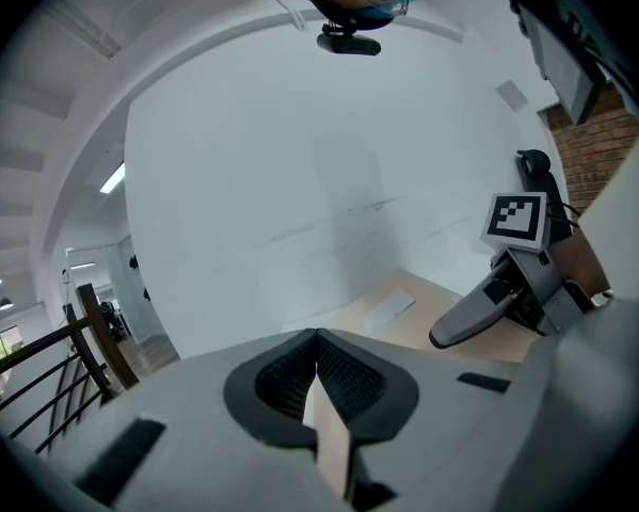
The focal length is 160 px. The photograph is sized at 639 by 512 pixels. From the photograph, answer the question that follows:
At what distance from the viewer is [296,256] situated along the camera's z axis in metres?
0.492

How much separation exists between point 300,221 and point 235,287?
12.15 inches

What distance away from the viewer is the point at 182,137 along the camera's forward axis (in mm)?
404

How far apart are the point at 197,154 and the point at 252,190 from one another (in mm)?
268

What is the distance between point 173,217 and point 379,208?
2.358ft

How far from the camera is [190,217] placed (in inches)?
17.85

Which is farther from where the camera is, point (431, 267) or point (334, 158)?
point (431, 267)

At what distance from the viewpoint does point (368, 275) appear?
513mm

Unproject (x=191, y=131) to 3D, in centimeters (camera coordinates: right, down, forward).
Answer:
(-47.5, -46.4, 40.4)

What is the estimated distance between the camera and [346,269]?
0.505 metres

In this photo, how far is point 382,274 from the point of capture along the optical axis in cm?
51.5

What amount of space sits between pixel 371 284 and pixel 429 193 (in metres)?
0.381

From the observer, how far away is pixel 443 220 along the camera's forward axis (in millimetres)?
502

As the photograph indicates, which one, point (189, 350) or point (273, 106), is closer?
point (273, 106)

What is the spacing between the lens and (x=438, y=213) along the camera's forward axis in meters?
0.497

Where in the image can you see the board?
(430,310)

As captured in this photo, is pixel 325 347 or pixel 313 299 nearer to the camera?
pixel 325 347

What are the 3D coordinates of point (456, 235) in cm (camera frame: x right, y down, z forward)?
(52.5, -7.6, 51.3)
